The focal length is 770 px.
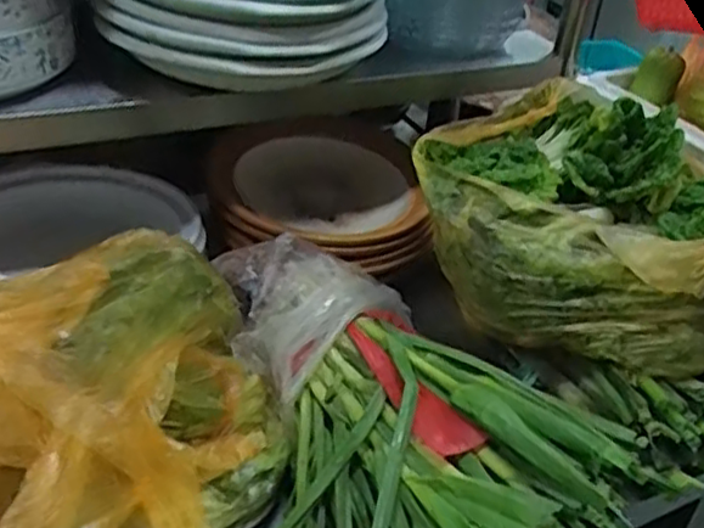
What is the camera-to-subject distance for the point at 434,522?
0.660 metres

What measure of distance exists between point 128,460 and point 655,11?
0.924 meters

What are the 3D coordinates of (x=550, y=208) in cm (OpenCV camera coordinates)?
(22.6, -6.3, 87.2)

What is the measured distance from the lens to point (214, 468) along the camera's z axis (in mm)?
756

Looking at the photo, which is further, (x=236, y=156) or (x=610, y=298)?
(x=236, y=156)

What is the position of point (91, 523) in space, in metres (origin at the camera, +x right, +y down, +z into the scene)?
(-0.214, 0.214, 0.650)

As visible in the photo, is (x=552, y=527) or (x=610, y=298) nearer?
(x=552, y=527)

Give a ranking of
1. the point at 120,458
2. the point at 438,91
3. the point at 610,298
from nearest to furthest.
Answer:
the point at 120,458, the point at 610,298, the point at 438,91

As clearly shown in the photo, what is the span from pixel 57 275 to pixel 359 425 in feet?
1.043

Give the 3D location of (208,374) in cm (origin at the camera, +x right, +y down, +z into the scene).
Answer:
(-13.6, 10.5, 74.3)

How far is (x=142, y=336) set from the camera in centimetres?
71.8

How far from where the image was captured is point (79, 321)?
0.740 m

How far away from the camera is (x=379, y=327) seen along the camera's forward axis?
2.731ft

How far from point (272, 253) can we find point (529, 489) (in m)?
0.412

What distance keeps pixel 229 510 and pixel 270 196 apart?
0.597 metres

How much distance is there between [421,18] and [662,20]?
36.2 centimetres

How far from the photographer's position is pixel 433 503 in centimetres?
66.6

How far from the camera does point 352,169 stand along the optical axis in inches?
48.56

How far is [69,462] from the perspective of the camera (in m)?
0.624

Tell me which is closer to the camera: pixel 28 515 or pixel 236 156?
pixel 28 515

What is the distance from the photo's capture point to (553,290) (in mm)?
838

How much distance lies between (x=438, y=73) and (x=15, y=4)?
55.1 centimetres

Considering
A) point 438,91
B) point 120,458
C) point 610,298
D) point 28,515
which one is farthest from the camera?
point 438,91
